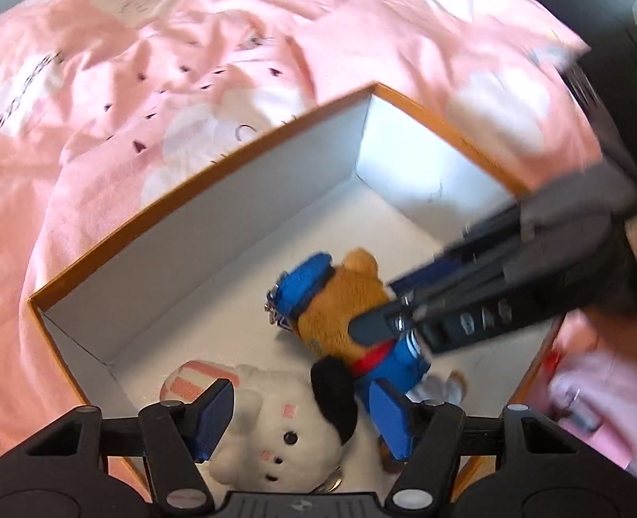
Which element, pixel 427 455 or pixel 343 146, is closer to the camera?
pixel 427 455

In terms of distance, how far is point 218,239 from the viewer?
10.68 inches

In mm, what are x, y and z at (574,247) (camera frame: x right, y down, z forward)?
(82, -6, 103)

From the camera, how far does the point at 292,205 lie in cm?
32.7

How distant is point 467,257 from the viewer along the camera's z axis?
0.653 feet

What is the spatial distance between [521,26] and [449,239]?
426 mm

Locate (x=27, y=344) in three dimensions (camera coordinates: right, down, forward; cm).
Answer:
(-22.8, 6.2, 23.2)

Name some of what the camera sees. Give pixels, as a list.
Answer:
- white plush (284, 424)

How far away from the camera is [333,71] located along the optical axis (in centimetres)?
40.4

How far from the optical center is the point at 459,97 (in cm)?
36.6

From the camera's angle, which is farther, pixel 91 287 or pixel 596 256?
pixel 91 287

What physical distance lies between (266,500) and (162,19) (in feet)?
2.317

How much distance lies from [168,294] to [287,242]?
11.1 cm

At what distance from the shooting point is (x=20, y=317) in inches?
9.67

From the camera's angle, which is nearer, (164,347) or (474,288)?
(474,288)

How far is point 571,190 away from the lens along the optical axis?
0.141m

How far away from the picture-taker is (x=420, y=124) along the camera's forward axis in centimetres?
28.3

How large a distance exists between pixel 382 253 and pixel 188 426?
26.5 cm
